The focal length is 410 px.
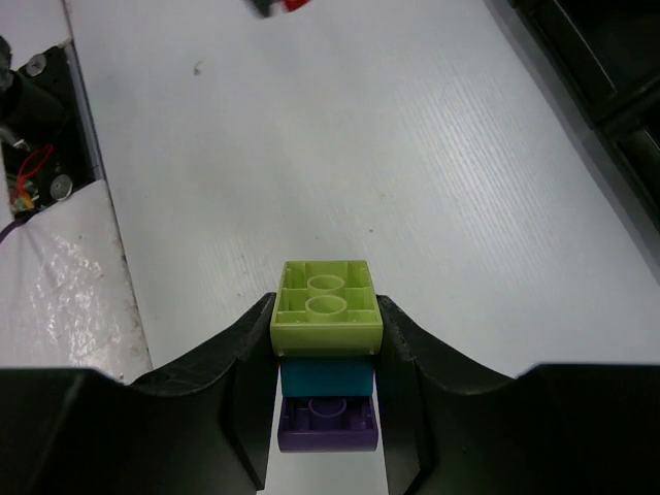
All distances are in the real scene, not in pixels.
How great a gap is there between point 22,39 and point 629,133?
0.669 metres

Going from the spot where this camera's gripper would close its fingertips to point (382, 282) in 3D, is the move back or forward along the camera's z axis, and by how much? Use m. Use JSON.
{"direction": "forward", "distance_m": 0.189}

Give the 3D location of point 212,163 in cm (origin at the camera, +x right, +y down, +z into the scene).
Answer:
(-11.4, -8.2, 40.6)

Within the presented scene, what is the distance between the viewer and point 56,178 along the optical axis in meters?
0.449

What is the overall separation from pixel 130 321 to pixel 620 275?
0.423m

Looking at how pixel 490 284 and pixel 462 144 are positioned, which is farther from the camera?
pixel 462 144

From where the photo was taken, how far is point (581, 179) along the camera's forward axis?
0.311 m

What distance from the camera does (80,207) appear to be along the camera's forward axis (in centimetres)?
44.0

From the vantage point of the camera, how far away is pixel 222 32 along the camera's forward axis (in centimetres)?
43.4

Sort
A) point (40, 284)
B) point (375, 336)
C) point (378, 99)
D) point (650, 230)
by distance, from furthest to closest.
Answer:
point (40, 284) → point (378, 99) → point (650, 230) → point (375, 336)

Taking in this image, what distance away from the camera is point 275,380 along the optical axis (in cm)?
12.7

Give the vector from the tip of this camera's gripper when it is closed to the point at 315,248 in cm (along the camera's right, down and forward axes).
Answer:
(-1.0, -1.9, 21.1)

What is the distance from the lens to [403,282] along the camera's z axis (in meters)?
0.333

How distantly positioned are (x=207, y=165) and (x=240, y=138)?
0.141 feet

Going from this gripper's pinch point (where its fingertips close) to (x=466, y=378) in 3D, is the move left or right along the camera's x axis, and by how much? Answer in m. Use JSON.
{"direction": "right", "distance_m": 0.025}

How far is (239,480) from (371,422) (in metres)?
0.056

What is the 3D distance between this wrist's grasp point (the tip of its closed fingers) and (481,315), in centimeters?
20.5

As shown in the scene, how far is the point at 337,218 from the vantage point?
359mm

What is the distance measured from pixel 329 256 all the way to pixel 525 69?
0.750ft

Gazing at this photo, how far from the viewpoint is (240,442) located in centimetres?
8.2

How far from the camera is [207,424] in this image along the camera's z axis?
0.061 meters

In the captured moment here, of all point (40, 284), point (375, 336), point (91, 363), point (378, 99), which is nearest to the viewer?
point (375, 336)

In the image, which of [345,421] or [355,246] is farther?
[355,246]

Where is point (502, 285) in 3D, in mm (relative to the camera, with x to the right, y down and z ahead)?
(136, 30, 312)

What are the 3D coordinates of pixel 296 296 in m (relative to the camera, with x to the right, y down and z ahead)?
(-0.010, 0.017, 0.135)

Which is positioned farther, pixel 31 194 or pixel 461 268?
pixel 31 194

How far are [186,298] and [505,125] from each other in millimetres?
323
